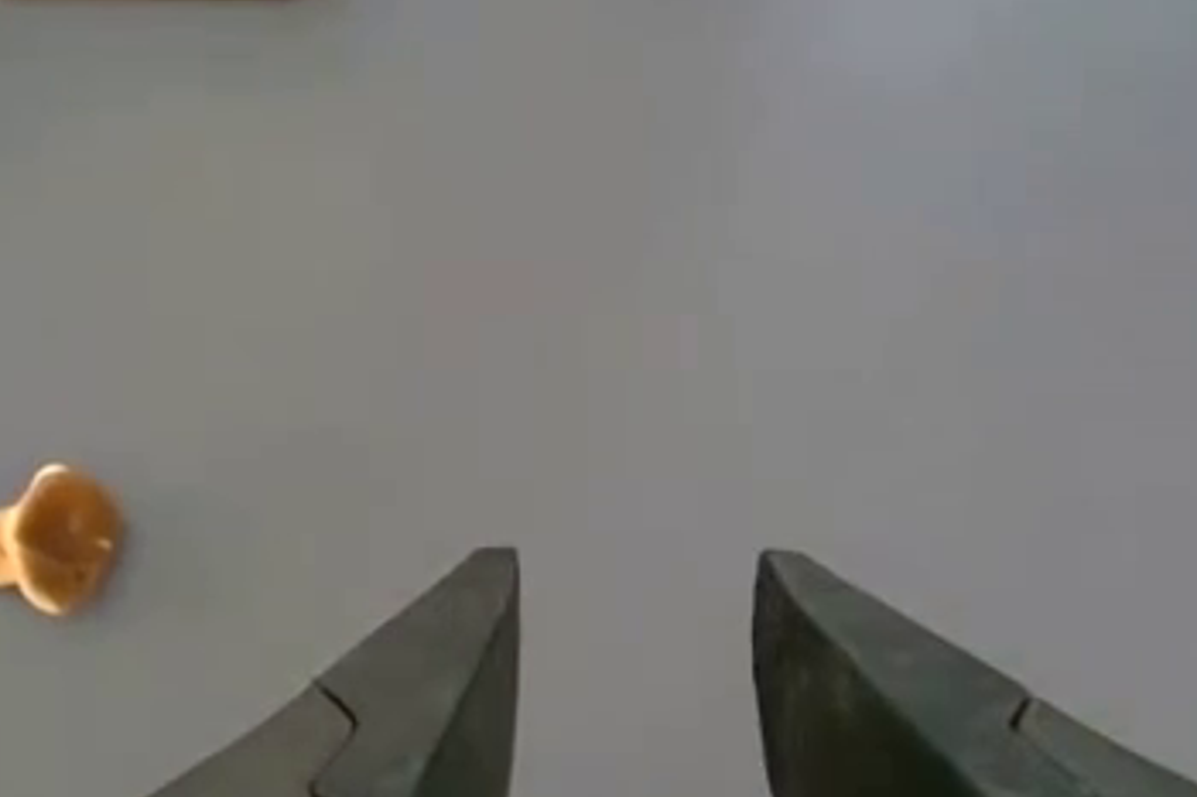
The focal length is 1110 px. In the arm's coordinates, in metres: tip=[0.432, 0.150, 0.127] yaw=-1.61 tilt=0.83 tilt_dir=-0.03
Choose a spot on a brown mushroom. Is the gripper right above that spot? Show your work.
Brown mushroom: pixel (46, 538)
Where the gripper would land: (606, 791)
Gap right in the picture ≈ -0.119 m
Gap up in the picture ≈ 0.049 m
Picture right, in the arm's axes = (cos(yaw), sin(yaw)) = (cos(-1.61), sin(-1.61)) = (-0.039, -0.999)
Picture up, in the arm's axes = (-sin(yaw), cos(yaw)) = (0.999, -0.039)
Move = gap right × picture right + gap up × picture up = -0.119 × (-0.039, -0.999) + 0.049 × (0.999, -0.039) = (0.054, 0.117) m
New position = tip + move = (0.432, 0.150) + (0.054, 0.117) = (0.486, 0.267) m
Length of the move = √(0.054² + 0.117²) = 0.129 m
Lined up (within 0.02 m)? 0.129 ≥ 0.02, so no
